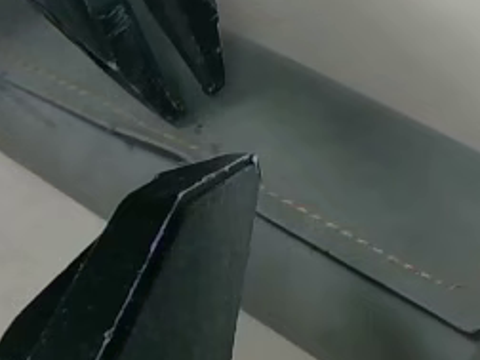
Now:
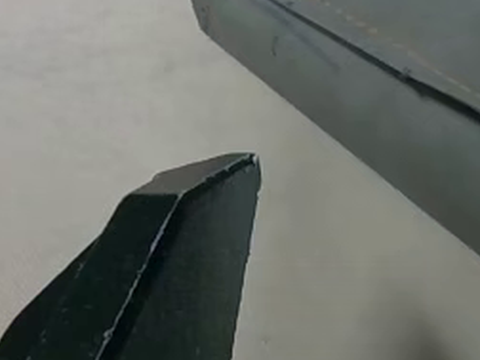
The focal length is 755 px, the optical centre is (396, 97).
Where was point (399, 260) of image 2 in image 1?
hidden
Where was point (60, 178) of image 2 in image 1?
out of view
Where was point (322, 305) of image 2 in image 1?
hidden
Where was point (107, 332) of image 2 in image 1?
on the gripper
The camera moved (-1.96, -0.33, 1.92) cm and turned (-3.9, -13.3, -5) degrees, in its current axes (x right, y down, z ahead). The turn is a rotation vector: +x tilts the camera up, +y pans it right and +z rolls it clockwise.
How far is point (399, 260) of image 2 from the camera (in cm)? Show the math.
In image 1: hidden, so can't triangulate
Depth by eye: about 13.1 cm
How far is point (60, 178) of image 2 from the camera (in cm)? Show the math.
In image 1: out of view, so can't triangulate
Depth by eye: about 13.7 cm
